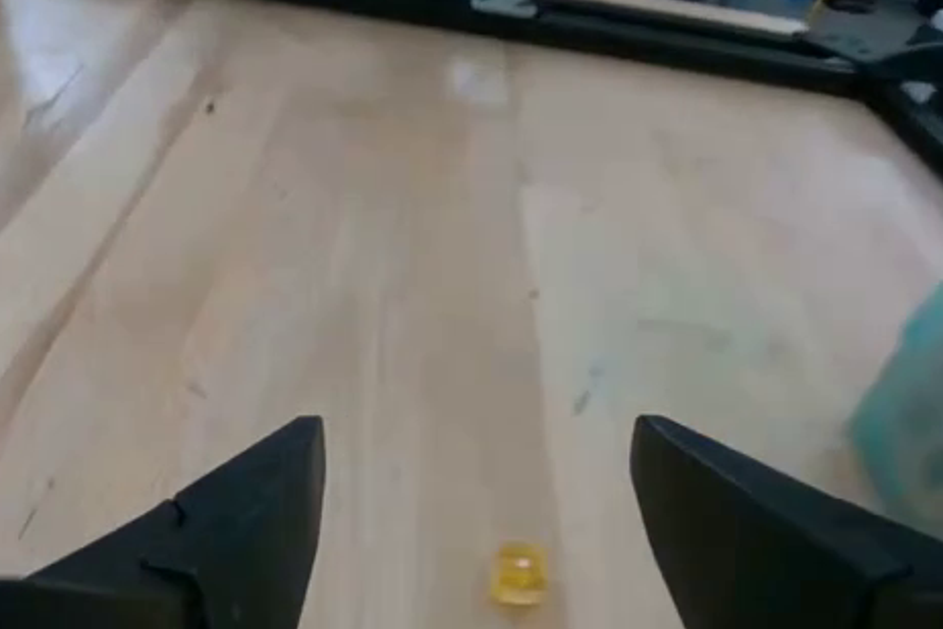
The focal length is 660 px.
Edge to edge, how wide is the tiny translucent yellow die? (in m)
0.017 meters.
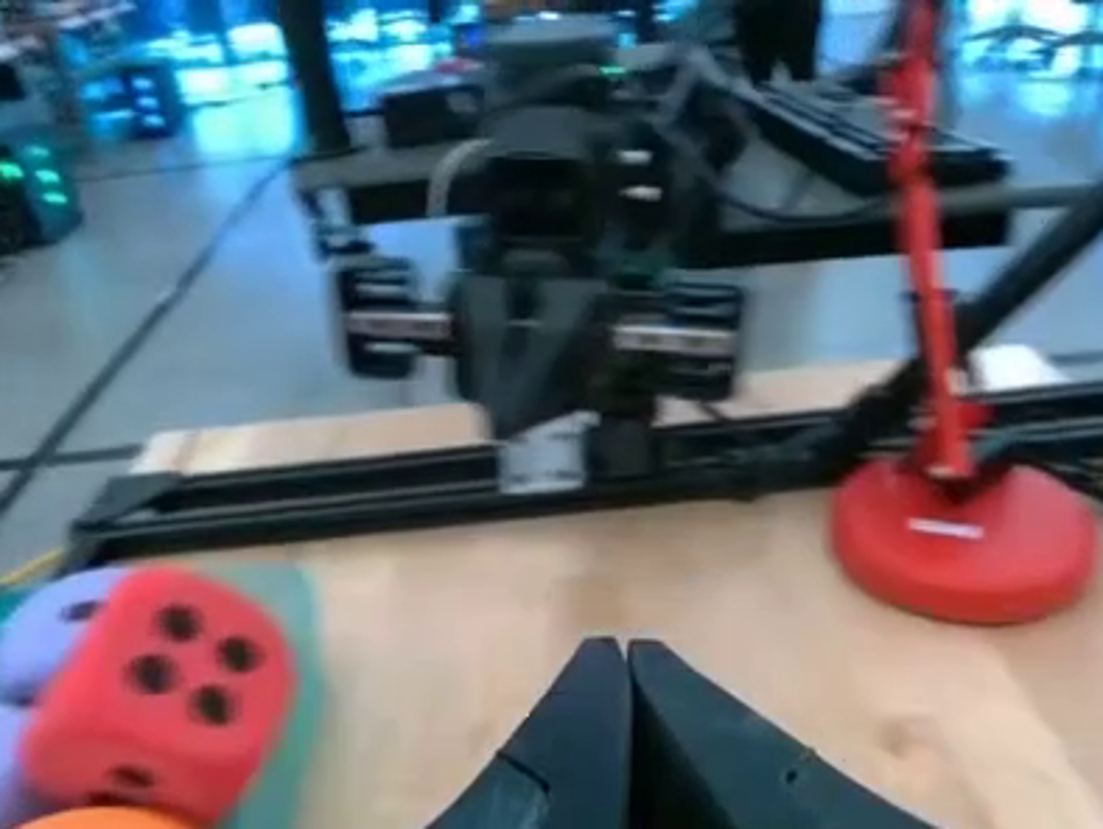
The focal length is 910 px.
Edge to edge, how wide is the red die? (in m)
0.079 meters.
